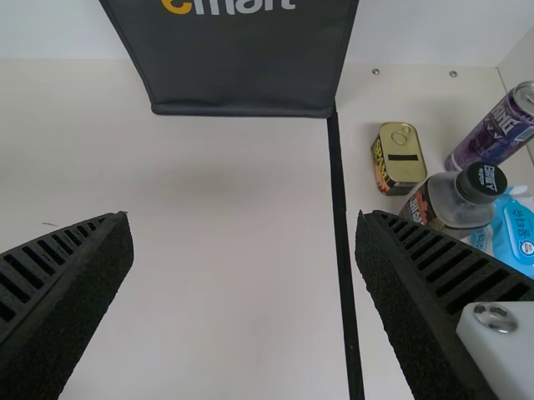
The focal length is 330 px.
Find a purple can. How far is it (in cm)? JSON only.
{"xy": [497, 128], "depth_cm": 40.7}
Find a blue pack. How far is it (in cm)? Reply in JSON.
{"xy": [513, 237], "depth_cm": 37.3}
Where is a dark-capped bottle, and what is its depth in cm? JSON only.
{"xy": [460, 200], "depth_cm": 33.9}
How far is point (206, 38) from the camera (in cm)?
41.3
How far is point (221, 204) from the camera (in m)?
0.48
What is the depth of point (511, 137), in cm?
40.0
